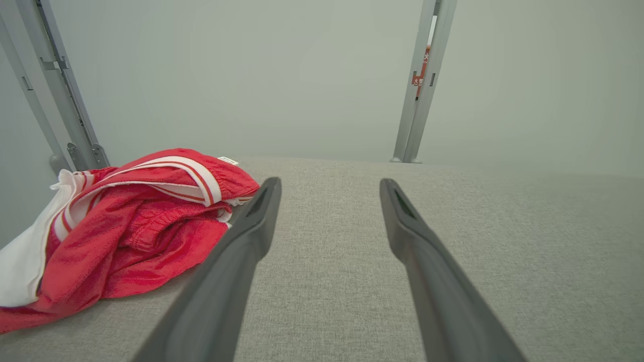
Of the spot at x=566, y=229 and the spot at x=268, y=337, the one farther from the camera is the spot at x=566, y=229.
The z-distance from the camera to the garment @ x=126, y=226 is 21.7 centimetres.
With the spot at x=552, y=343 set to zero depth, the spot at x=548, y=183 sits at 23.0 centimetres.
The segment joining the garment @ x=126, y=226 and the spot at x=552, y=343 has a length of 37.7 centimetres.
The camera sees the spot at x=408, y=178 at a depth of 40.7 centimetres.
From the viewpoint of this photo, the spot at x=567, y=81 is 64.6 centimetres away.
